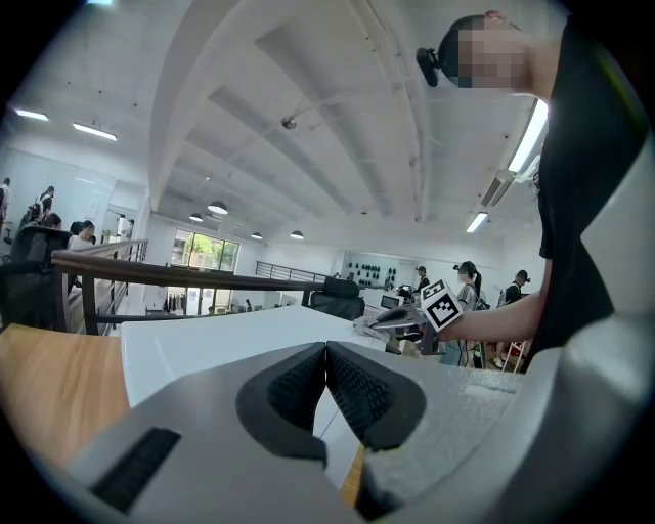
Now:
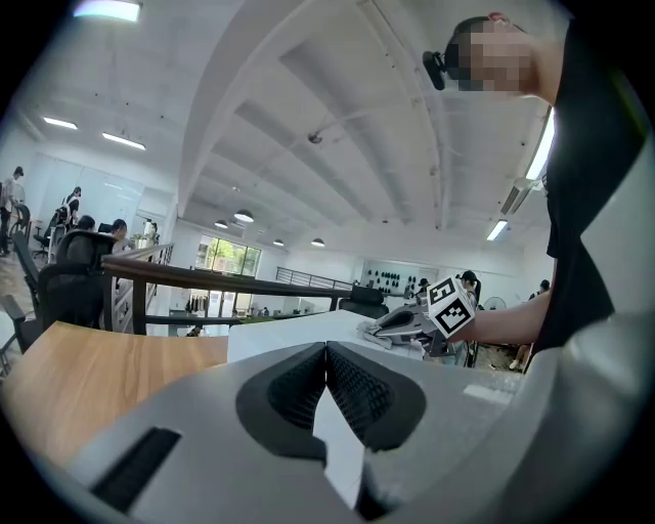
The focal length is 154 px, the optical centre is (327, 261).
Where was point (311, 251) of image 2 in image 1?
[290, 244]
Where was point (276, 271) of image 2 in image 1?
[256, 266]
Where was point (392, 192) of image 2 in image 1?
[371, 183]
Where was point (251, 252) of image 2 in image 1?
[229, 246]
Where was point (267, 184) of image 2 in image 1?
[243, 174]
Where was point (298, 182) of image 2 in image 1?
[275, 172]
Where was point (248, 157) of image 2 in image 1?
[222, 145]
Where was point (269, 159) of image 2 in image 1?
[244, 147]
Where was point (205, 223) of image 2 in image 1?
[179, 217]
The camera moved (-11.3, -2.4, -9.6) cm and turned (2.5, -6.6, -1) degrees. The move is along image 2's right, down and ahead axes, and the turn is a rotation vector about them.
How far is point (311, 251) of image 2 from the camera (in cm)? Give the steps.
In image 1: (290, 244)
Lens distortion: small
Corrected for the turn = (290, 244) rotated by (-2.5, 6.6, 1) degrees = (309, 251)
Disparity in x = 309 - 311 = -2 px, too small to triangulate
Estimated depth: about 664.1 cm
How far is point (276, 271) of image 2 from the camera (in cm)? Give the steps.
In image 1: (256, 266)
Lens distortion: small
Corrected for the turn = (256, 266) rotated by (-2.5, 6.6, 1) degrees = (276, 271)
Disparity in x = 276 - 276 = 0 px, too small to triangulate
Estimated depth: about 695.2 cm
